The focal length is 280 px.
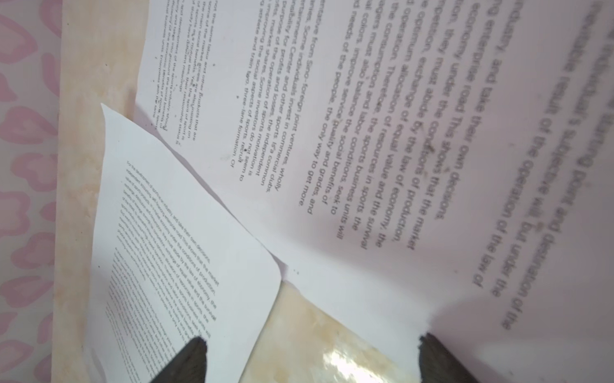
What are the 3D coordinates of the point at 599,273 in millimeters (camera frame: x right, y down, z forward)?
(76, 20, 71)

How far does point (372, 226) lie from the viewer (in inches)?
4.27

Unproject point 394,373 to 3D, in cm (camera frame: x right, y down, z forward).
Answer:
(3.3, 6.5, 10.5)

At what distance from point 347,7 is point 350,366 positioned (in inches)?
5.50

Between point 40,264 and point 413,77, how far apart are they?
2.064ft

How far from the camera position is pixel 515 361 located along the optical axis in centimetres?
8.2

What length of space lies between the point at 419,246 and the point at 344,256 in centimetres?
3.1

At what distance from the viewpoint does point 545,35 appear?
76mm

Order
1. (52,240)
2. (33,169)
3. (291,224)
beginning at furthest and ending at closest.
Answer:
(52,240) > (33,169) > (291,224)

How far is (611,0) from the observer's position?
0.225ft

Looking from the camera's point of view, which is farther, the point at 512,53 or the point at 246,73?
the point at 246,73

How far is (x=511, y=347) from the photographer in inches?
3.24

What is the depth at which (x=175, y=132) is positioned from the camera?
195mm

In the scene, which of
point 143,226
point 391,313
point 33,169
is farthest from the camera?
point 33,169

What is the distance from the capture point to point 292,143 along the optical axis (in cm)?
13.2

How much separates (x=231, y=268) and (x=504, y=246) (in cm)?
13.4

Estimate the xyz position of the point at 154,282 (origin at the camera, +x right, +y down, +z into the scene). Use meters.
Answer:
(-0.121, 0.068, 0.220)

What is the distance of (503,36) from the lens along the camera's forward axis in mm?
82

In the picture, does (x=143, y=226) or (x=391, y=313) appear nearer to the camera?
(x=391, y=313)

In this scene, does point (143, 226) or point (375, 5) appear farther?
point (143, 226)

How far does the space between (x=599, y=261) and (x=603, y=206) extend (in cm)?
1.3

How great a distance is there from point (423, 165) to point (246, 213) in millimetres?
95

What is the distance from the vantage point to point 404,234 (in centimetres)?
10.1
